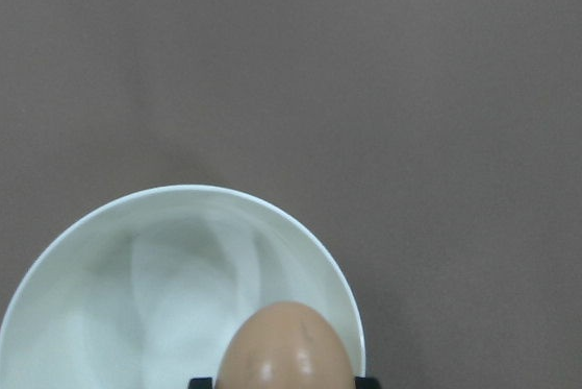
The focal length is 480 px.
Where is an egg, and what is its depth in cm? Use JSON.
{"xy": [284, 347], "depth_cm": 14.3}
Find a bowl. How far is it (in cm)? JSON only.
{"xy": [136, 299], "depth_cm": 19.9}
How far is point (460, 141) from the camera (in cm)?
22.1
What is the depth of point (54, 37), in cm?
20.3
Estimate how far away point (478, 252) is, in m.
0.220
